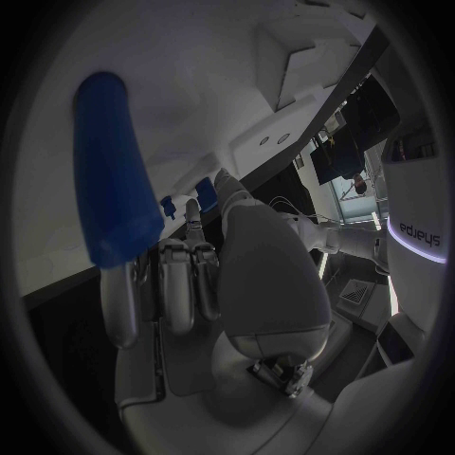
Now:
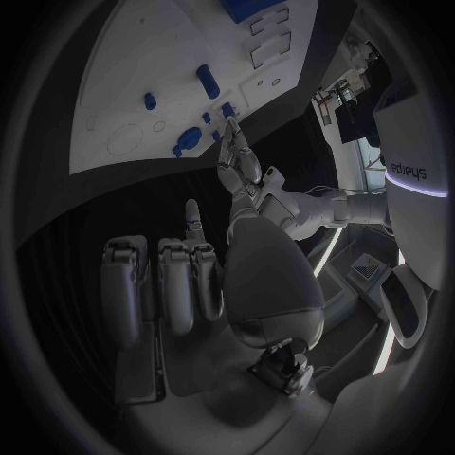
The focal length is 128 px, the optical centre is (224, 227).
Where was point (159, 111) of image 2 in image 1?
[47, 242]
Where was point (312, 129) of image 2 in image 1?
[289, 175]
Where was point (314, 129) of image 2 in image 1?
[290, 175]
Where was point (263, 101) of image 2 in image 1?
[256, 165]
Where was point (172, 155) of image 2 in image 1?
hidden
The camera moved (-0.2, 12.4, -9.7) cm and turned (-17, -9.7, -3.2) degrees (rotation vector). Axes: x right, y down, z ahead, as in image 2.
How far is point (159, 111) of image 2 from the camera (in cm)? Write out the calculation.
In image 1: (47, 242)
Lens distortion: too large to triangulate
Estimated depth ≈ 14.1 cm
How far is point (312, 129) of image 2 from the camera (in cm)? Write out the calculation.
In image 1: (289, 175)
Lens distortion: too large to triangulate
Estimated depth ≈ 128.2 cm
